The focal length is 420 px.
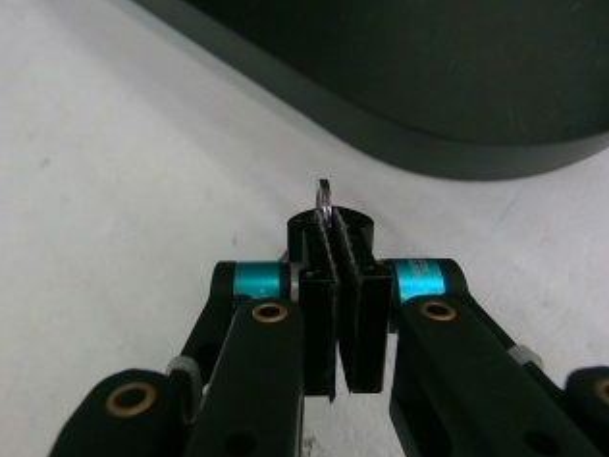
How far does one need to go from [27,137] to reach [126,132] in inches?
1.69

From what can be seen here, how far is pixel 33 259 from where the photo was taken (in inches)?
5.94

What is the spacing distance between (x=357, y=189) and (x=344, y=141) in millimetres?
19

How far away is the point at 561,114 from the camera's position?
0.146 metres

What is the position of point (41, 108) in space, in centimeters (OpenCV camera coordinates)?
(-10.9, -5.0, 16.7)

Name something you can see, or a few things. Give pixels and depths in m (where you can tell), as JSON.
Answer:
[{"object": "ring", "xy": [322, 191]}, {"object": "tray wall", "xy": [455, 143], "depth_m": 0.119}]

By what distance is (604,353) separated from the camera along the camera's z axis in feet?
0.421

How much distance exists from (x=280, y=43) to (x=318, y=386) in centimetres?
13.1

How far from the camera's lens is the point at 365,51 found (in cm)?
15.9

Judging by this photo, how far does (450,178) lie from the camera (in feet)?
0.469

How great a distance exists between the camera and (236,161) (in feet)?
0.504

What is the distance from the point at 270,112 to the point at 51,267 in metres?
0.100

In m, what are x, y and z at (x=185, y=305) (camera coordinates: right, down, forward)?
(-0.041, 0.026, 0.142)

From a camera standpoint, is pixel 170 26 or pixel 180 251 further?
pixel 170 26

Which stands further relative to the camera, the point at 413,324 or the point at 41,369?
the point at 41,369

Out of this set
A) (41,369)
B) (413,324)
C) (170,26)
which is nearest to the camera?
(413,324)

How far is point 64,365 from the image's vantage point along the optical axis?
140 millimetres

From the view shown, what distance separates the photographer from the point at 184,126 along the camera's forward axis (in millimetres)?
159
